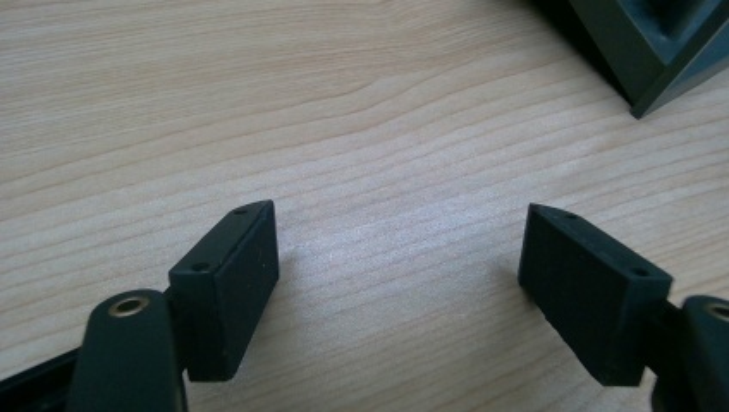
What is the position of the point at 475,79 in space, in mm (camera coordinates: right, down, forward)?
(44, -50, 148)

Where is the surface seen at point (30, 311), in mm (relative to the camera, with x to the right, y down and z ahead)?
(-93, 29, 103)

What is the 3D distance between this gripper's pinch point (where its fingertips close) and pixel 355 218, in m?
0.014

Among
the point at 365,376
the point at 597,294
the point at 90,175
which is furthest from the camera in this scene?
the point at 90,175

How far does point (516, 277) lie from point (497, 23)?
11.6 centimetres

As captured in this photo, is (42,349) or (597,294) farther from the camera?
(42,349)

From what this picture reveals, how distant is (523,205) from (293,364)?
0.085 m

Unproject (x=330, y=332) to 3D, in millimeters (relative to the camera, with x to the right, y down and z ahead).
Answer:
(-9, 35, 102)

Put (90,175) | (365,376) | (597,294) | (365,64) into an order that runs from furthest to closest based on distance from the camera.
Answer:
(365,64), (90,175), (365,376), (597,294)

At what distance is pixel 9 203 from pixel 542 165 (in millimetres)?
176

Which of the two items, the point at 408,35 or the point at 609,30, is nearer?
the point at 609,30

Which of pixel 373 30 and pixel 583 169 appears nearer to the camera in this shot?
pixel 583 169

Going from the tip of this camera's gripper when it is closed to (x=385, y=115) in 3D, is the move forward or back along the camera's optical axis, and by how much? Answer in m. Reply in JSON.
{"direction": "forward", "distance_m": 0.025}

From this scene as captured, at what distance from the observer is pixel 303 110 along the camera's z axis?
139 millimetres

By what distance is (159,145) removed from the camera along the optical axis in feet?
0.427

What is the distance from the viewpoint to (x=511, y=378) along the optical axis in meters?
0.097

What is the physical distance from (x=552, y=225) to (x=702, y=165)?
0.095 meters

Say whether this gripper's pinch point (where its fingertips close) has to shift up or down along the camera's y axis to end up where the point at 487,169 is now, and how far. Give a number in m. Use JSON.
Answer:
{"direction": "up", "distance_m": 0.020}

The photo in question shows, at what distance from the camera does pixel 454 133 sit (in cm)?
13.5

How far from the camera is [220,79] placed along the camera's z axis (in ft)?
0.476

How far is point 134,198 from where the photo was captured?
12.0 cm

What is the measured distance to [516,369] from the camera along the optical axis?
0.098 m

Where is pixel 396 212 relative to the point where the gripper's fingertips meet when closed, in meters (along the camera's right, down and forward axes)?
(0.001, -0.006, 0.006)

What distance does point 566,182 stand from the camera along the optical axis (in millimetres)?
126

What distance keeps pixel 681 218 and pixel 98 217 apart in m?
0.186

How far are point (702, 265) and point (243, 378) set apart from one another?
0.137m

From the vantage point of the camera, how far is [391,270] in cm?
11.1
